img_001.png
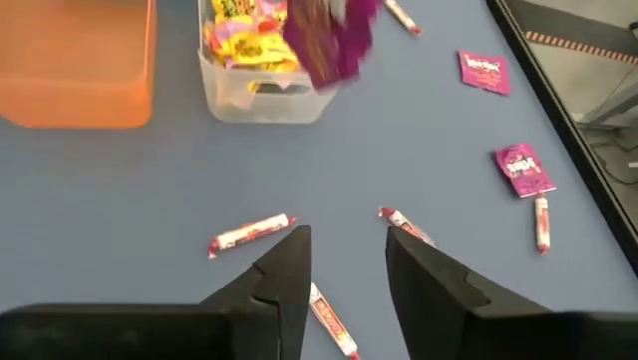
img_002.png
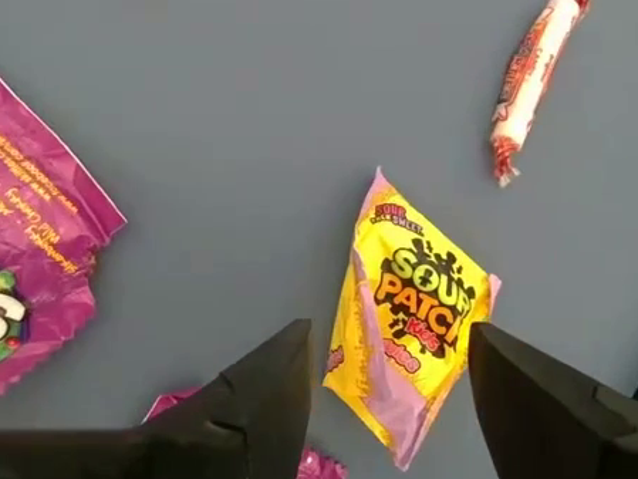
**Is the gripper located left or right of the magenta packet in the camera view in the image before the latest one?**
left

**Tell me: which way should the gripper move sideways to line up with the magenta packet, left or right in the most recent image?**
left

